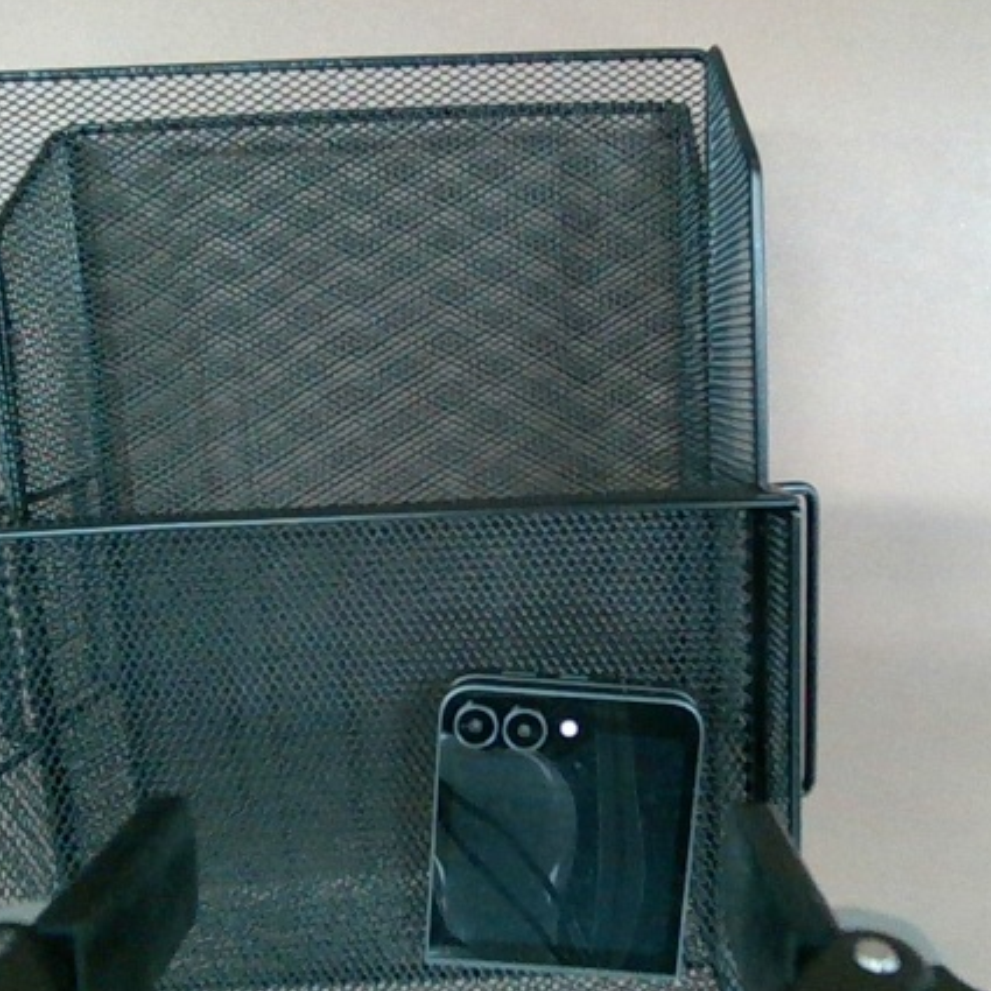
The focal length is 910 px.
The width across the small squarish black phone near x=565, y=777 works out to 2.8 inches.
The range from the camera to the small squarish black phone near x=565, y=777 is 9.6 inches.
